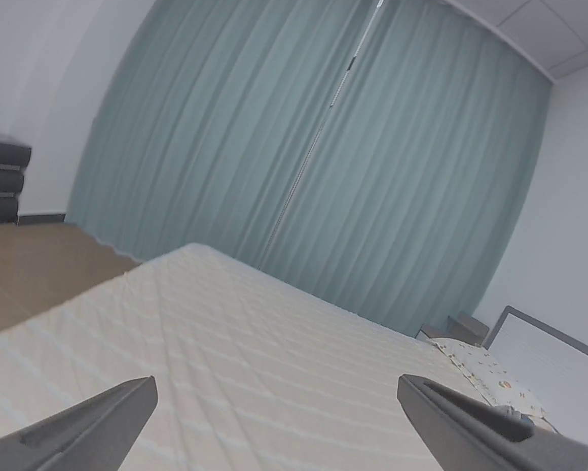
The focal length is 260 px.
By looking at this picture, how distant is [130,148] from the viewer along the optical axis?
1.671 meters

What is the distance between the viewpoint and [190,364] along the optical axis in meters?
0.482

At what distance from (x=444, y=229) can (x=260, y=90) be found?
160.3 cm

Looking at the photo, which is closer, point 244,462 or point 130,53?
point 244,462

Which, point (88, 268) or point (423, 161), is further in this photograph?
point (423, 161)

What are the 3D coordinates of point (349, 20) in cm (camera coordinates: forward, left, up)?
(161.0, -42.5, 156.9)

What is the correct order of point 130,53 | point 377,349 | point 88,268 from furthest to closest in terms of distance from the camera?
point 130,53, point 88,268, point 377,349

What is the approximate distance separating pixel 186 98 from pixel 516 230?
2654mm

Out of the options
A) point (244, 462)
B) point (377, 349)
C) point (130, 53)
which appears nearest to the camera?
point (244, 462)

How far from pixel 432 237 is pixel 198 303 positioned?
1.642m

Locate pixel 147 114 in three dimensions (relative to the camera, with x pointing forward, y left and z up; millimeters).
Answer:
(1653, 1042, 888)

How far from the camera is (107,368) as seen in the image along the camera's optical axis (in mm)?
350

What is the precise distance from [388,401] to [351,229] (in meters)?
1.224

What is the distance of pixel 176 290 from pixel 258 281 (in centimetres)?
53.0

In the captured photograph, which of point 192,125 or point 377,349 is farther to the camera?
point 192,125

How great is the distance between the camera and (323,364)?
0.750m

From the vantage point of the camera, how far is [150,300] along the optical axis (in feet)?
2.057

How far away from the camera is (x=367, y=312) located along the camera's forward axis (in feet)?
5.953

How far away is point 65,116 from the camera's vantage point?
1368 mm

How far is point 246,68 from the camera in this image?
164.7 centimetres

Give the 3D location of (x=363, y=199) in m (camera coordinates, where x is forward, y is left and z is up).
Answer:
(1.752, -0.464, 0.245)

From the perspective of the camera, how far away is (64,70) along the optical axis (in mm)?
1186

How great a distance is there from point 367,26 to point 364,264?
1.733 metres
